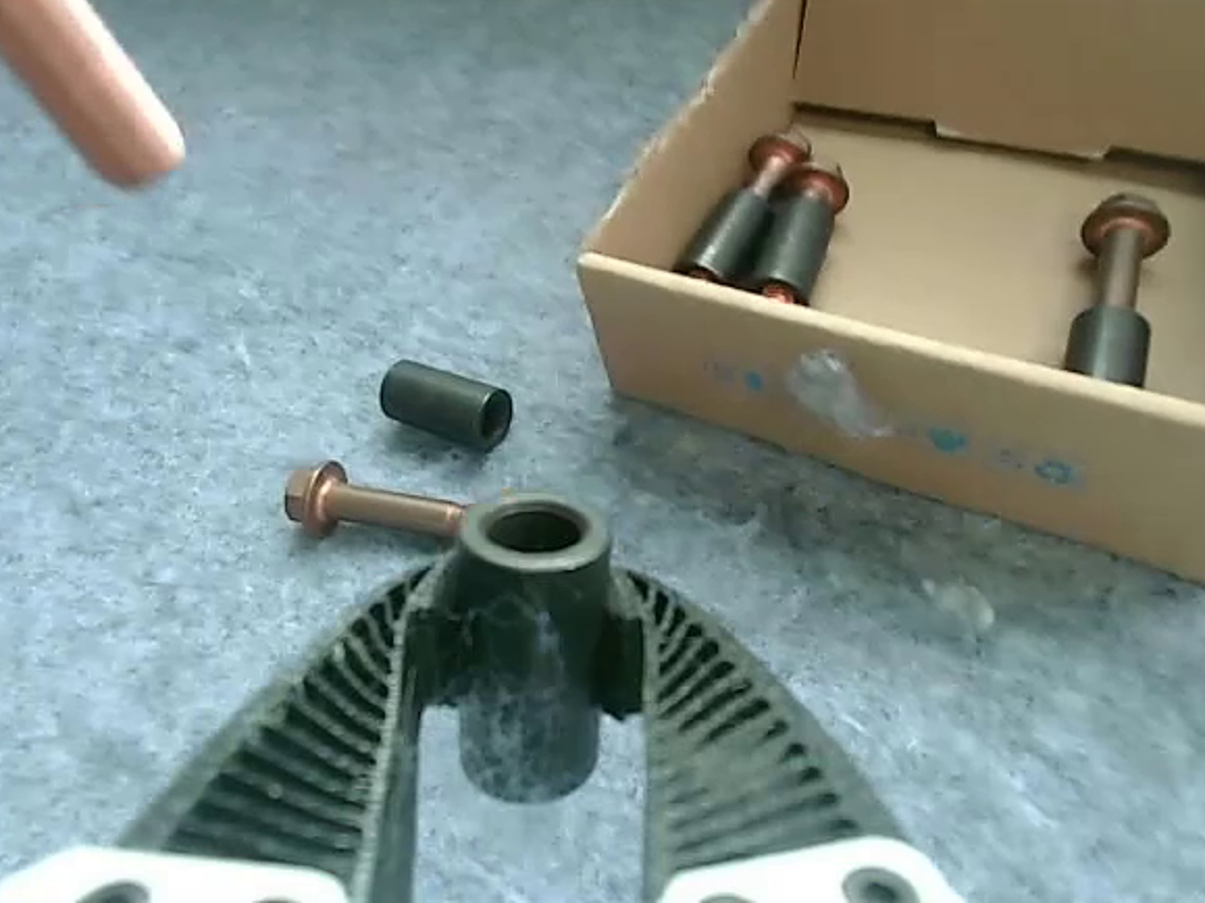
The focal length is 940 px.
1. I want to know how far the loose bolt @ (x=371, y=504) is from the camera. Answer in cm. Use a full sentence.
From the viewpoint of this photo, the loose bolt @ (x=371, y=504) is 24.4 cm away.
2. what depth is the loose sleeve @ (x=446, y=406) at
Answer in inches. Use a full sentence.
In this image, the depth of the loose sleeve @ (x=446, y=406) is roughly 10.0 in.
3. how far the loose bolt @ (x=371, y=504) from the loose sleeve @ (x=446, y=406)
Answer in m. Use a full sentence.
The vector from the loose bolt @ (x=371, y=504) to the loose sleeve @ (x=446, y=406) has a length of 0.033 m.
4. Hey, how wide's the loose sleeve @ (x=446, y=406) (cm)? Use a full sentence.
The span of the loose sleeve @ (x=446, y=406) from edge to edge is 1.7 cm.
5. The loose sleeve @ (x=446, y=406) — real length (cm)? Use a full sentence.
End to end, the loose sleeve @ (x=446, y=406) spans about 3.8 cm.
